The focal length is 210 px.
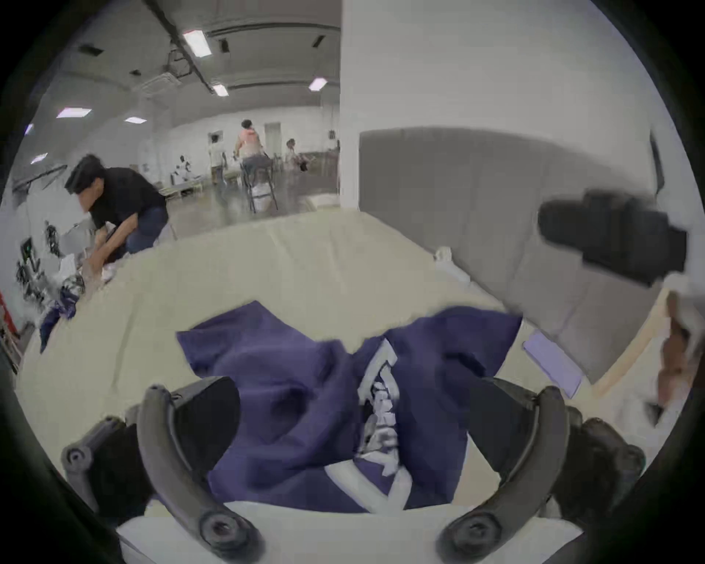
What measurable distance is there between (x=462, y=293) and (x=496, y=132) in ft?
1.311

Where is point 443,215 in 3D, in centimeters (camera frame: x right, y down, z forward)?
(25.9, -19.3, 54.5)

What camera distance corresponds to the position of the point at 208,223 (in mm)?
2497

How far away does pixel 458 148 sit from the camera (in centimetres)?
42.2

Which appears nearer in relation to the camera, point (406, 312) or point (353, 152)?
point (406, 312)

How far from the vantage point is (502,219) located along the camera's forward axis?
0.380 metres

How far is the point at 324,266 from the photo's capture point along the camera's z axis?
0.536 meters

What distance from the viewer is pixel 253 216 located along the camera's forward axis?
8.514 ft

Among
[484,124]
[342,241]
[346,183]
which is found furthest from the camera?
[346,183]

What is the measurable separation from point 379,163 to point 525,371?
82.8cm

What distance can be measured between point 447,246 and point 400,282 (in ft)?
0.678

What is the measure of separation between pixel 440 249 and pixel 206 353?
1.923ft

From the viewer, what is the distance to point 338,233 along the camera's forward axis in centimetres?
71.8

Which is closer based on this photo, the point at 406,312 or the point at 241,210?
the point at 406,312

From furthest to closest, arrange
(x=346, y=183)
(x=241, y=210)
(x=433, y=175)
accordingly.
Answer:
(x=241, y=210) > (x=346, y=183) > (x=433, y=175)

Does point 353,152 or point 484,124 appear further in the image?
point 353,152

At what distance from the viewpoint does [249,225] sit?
80.8 centimetres

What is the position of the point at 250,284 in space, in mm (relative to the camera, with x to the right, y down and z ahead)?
(-244, 3, 458)

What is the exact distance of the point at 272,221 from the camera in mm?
829

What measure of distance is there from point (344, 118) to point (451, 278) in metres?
1.233

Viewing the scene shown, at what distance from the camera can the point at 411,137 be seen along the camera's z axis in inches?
21.70

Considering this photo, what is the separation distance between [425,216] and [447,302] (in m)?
0.309

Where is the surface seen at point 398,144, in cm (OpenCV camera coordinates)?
(16.0, -48.3, 61.3)
